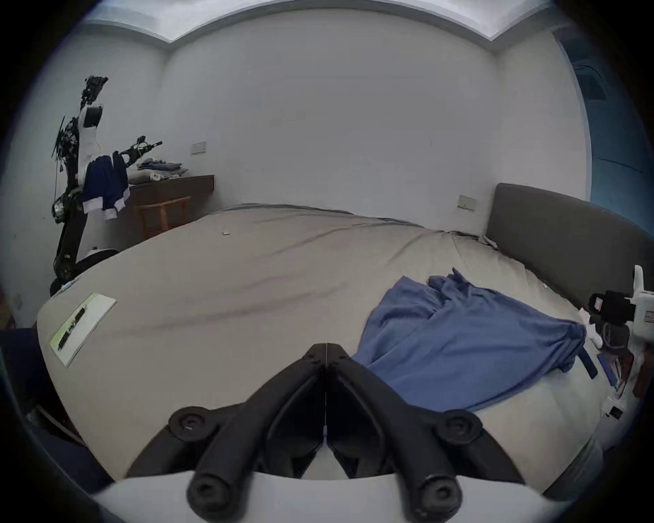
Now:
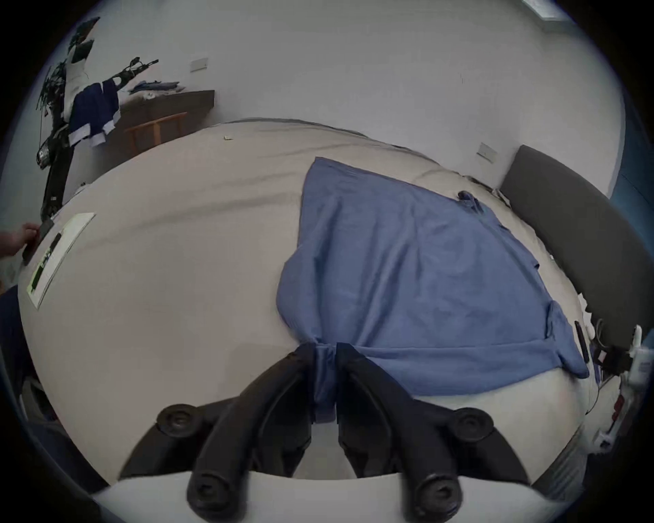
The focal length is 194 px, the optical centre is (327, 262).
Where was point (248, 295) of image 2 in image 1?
[245, 386]
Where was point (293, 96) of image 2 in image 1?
[284, 182]
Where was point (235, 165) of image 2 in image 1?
[232, 268]
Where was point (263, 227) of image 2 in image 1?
[255, 333]
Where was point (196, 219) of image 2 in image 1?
[204, 323]
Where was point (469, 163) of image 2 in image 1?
[452, 219]
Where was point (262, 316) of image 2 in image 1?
hidden
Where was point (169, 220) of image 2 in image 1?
[183, 322]
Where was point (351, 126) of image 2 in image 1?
[337, 206]
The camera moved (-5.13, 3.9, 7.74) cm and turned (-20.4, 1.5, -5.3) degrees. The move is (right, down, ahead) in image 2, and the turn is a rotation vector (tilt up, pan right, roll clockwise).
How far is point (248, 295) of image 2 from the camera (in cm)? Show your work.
Same point in image 1: (245, 386)
Lens distortion: too large to triangulate
Estimated depth ≈ 15.6 cm
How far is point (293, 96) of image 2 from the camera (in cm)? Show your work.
Same point in image 1: (284, 182)
Lens distortion: too large to triangulate
Estimated depth ≈ 92.9 cm
